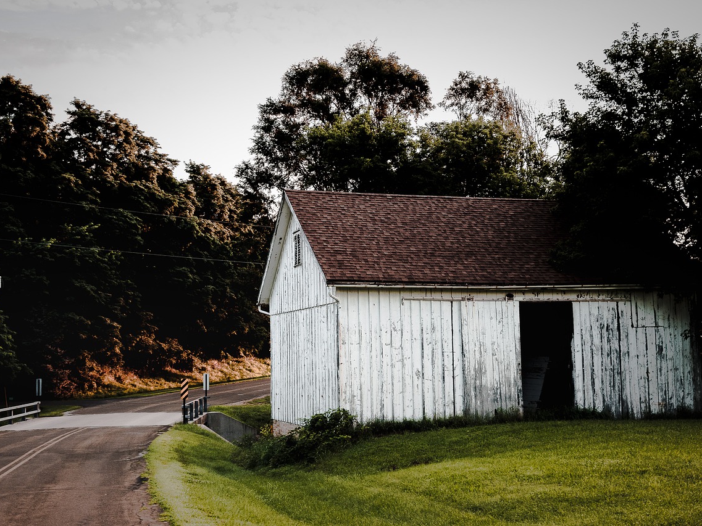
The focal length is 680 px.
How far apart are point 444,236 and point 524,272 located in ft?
8.98

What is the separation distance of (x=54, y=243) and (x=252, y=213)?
11741 millimetres

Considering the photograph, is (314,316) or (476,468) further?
(314,316)

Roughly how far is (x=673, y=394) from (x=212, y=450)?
43.0 feet

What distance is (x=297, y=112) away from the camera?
4303 centimetres

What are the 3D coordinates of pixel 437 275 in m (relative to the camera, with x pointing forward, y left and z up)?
(17.84, -2.26, -0.34)

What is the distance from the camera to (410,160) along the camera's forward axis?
3566cm

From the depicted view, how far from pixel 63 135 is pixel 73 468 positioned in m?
30.1

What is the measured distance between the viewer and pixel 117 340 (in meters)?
41.2

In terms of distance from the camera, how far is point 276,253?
74.8 ft

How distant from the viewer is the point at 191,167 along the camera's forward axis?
51523mm

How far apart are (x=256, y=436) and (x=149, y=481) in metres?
8.73

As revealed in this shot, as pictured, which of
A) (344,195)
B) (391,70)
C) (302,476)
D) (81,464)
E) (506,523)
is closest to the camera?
(506,523)

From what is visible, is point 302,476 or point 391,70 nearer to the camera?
point 302,476

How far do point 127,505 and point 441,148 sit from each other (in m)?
27.9

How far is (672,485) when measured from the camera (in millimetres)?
9271

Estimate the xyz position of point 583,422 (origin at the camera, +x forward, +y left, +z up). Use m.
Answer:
(16.18, -5.54, -3.79)

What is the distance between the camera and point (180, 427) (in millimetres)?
24403

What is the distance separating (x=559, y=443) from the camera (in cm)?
1309

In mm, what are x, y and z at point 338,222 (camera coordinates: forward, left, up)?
(19926, 378, 1191)

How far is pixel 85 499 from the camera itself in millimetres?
12139

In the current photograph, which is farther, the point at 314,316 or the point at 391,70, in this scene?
the point at 391,70

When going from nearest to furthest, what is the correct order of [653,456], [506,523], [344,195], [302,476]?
[506,523]
[653,456]
[302,476]
[344,195]
